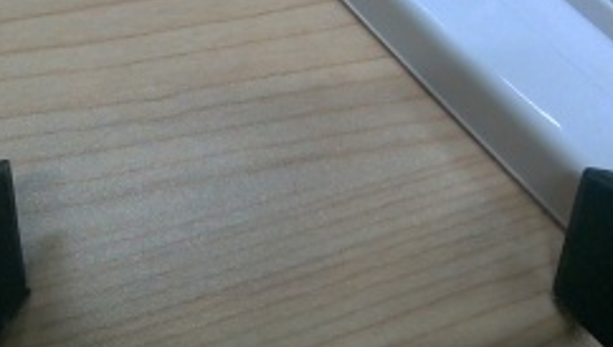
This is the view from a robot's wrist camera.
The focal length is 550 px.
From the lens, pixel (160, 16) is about 12cm away.
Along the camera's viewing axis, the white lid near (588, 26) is 13cm out.
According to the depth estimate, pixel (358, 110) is 12cm from the camera.
